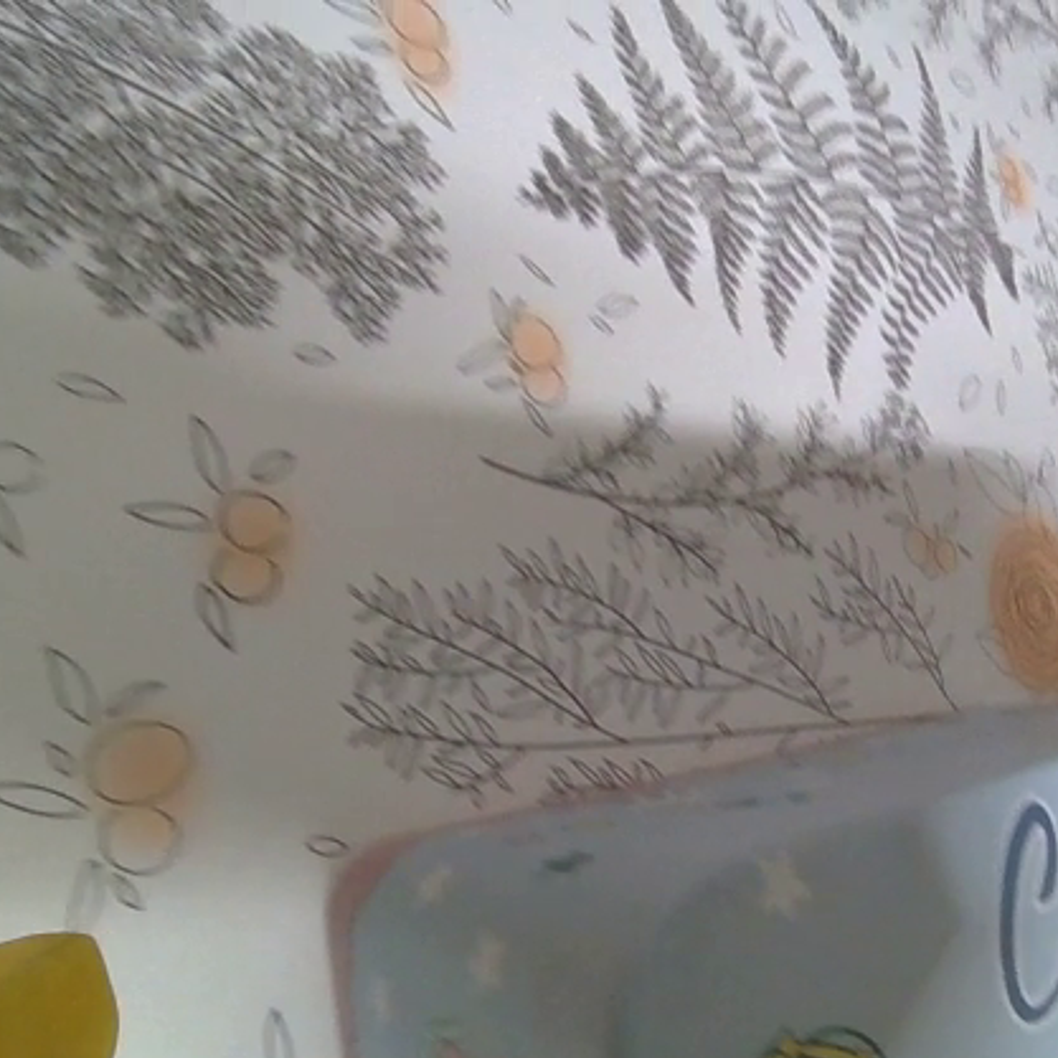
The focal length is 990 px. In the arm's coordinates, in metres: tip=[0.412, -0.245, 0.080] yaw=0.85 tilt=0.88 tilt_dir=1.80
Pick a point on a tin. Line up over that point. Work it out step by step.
Tin: at (777, 937)
Where the gripper would land: (601, 972)
Offset right in the picture: about 0.009 m
Offset up in the picture: about 0.004 m
Picture right, in the arm's axes = (cos(yaw), sin(yaw)) = (cos(0.85), sin(0.85)) = (0.660, 0.751)
Picture up, in the arm's axes = (-sin(yaw), cos(yaw)) = (-0.751, 0.660)
Move = offset right * picture right + offset up * picture up = 0.009 * (0.660, 0.751) + 0.004 * (-0.751, 0.660) = (0.003, 0.009) m
Target = tip + move = (0.412, -0.245) + (0.003, 0.009) = (0.415, -0.236) m
Length of the move = sqrt(0.003^2 + 0.009^2) = 0.009 m
Lined up to begin with (within 0.02 m)? 0.009 < 0.02, so yes
